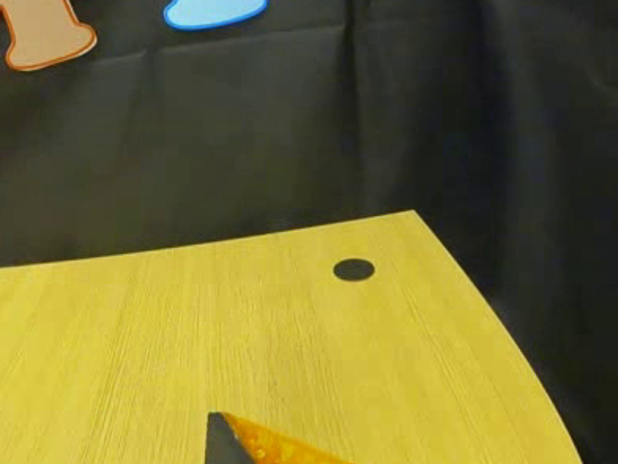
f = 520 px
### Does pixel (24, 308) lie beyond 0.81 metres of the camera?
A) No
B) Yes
A

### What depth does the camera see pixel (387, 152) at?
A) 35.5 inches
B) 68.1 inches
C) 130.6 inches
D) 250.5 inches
A

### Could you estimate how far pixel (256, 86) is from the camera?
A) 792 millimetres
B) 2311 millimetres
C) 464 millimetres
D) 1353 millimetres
A

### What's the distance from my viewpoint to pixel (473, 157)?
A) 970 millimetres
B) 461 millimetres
A

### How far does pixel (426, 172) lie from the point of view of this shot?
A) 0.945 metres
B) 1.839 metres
A

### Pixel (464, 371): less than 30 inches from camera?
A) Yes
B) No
A

